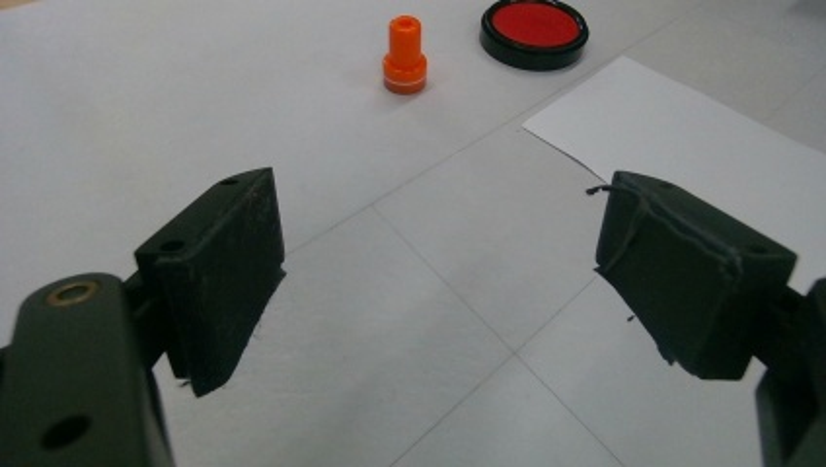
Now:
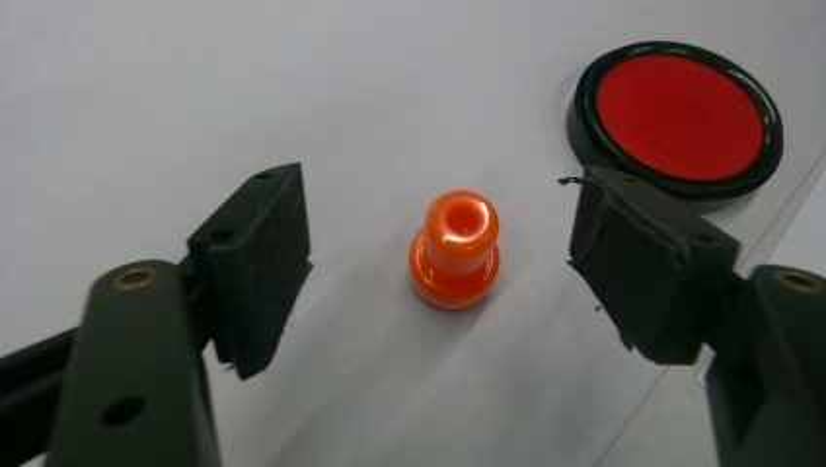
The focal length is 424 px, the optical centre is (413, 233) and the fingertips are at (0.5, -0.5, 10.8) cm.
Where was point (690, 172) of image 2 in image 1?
[543, 43]
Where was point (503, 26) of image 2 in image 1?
out of view
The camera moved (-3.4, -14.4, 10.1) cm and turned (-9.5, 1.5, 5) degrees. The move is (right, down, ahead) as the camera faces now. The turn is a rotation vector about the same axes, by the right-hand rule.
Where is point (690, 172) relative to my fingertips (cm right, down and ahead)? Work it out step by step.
Same point in image 1: (543, 43)
Lens distortion: small
Corrected for the turn = (543, 43) rotated by (9.5, -1.5, -5) degrees = (521, -59)
Shift in y = -59 - 172 = -231 px
Pixels from centre = -59 - 233 = -292 px
Depth = (focal length × move down - pixels from centre × move ahead) / shift = (424 × (-14.4) - (-292) × 10.1) / (-231) = (-6105.6 - (-2949.2)) / (-231) = -3156.4 / (-231) = 13.7 cm
Right of the camera ≈ 9.1 cm
Down from the camera ≈ -2.0 cm
Offset = (right, down, depth) - fingertips = (9.1, -2.0, 13.7) - (0.5, -0.5, 10.8) = (8.6, -1.5, 2.9) cm
Between the fingers? no
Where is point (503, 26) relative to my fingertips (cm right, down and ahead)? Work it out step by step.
Same point in image 1: out of view, so can't triangulate
Depth by eye ≈ 17.9 cm
Right of the camera = (x - centre x) × depth / focal length = (503 - 413) × 17.9 / 424 = 3.8 cm
Down from the camera = (y - centre y) × depth / focal length = (26 - 233) × 17.9 / 424 = -8.7 cm
Offset = (right, down, depth) - fingertips = (3.8, -8.7, 17.9) - (0.5, -0.5, 10.8) = (3.3, -8.2, 7.1) cm
Between the fingers? no
